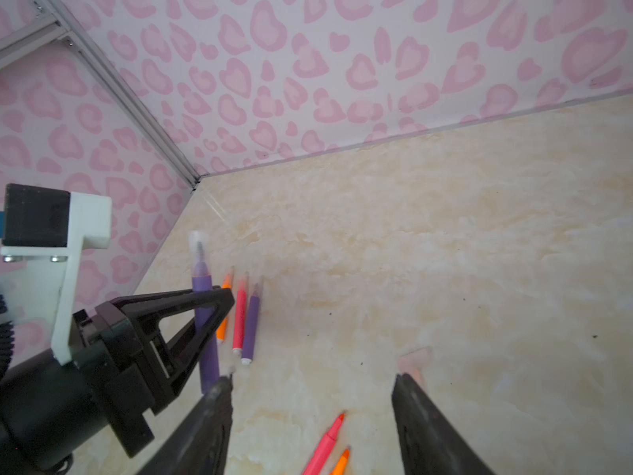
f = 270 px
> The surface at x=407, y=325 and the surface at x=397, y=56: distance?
around 43.4 centimeters
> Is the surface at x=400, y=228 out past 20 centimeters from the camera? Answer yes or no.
yes
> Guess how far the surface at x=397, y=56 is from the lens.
around 48.2 centimeters
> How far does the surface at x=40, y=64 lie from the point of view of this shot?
around 51.0 centimeters
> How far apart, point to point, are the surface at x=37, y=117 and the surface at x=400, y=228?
around 71.1 centimeters
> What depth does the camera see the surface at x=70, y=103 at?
around 55.2 centimeters
